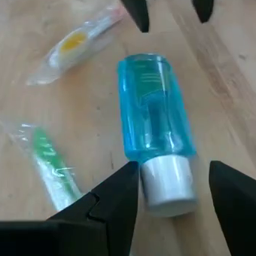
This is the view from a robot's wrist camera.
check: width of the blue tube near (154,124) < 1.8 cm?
no
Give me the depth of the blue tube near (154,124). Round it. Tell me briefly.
From the lens, the blue tube near (154,124) is about 12 cm away.
